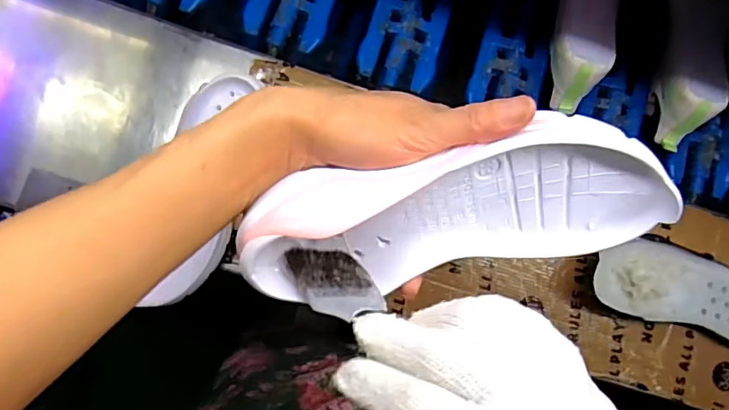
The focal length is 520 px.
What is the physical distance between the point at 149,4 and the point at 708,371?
76.8 cm

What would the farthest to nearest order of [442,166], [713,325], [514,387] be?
[713,325], [442,166], [514,387]

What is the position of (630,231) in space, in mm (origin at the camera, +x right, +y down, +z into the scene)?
(151, 15, 278)

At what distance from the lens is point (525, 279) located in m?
0.58

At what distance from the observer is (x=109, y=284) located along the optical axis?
0.785 ft

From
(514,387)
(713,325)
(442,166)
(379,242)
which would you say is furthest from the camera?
(713,325)

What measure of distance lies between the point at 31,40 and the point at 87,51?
50mm

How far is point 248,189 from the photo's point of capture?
0.26 metres

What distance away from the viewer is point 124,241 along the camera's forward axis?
0.780 feet

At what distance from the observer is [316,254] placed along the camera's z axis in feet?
0.96

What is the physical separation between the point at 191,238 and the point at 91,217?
0.04 m

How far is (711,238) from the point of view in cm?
58.8

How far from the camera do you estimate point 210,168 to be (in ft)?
0.81

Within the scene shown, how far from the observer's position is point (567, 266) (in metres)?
0.59

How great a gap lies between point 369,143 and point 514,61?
1.441 ft

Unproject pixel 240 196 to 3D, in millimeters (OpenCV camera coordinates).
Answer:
(-59, -4, 264)

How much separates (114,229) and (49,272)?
0.03m

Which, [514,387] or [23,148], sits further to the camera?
[23,148]

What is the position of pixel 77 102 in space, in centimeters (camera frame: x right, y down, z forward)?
(-28.6, -10.4, 56.9)

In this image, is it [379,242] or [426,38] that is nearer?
[379,242]

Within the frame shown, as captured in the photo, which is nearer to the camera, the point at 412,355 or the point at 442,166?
the point at 412,355

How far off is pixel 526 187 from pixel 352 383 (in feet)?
0.45

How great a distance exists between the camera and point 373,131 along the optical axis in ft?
0.81
